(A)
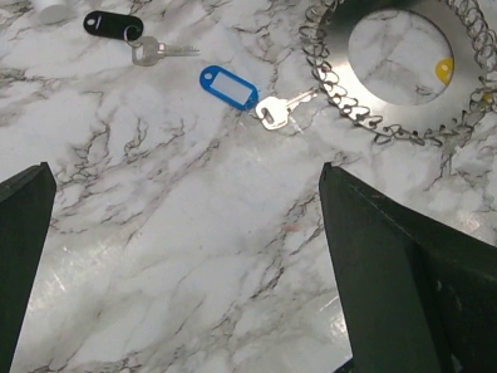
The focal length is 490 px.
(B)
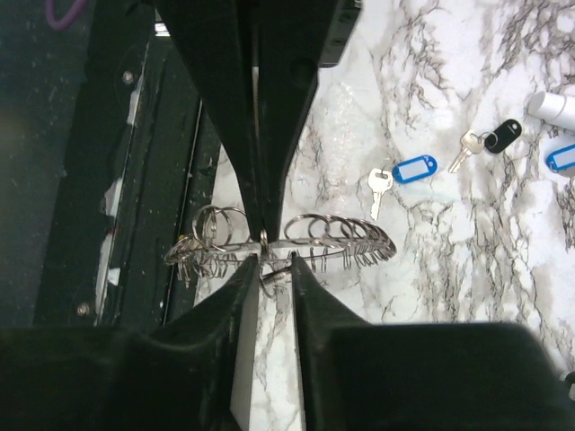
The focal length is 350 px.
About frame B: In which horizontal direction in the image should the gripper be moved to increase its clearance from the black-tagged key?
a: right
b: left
b
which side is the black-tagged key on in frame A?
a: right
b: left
b
